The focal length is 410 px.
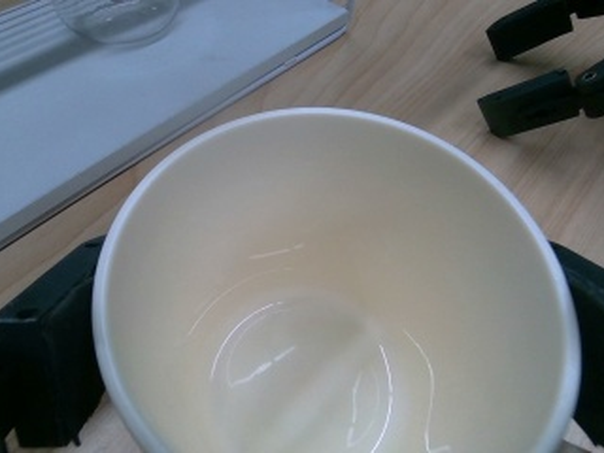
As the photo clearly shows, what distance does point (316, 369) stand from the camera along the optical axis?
0.376 ft

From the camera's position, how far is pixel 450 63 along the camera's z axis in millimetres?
265

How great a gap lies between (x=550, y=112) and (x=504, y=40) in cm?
8.2

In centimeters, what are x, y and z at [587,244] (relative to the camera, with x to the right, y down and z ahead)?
(12.8, 0.8, 19.2)

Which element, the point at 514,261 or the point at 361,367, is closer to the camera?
the point at 514,261

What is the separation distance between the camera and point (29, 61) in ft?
0.706

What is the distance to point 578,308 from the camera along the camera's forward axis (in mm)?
75

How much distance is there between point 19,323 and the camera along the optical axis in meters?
0.058

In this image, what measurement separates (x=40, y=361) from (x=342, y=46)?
0.259m

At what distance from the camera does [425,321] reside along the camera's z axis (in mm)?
102

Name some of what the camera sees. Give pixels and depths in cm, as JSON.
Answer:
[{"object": "cup wall", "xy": [335, 284], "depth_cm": 12.5}]

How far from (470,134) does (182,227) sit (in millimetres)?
190

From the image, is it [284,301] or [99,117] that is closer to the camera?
[284,301]

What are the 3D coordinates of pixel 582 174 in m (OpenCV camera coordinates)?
(0.141, -0.026, 0.216)

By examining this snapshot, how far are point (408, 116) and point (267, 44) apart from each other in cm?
9.1

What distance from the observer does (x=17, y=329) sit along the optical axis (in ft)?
0.191

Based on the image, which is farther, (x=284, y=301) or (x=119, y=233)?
(x=284, y=301)

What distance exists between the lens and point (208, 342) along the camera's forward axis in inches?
4.20
